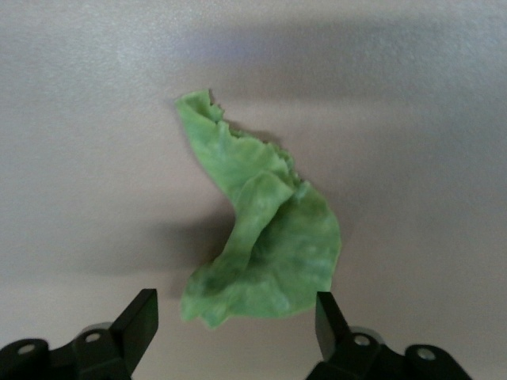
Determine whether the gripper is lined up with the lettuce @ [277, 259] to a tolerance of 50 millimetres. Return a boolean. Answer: true
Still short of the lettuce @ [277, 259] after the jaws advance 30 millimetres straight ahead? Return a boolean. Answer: false
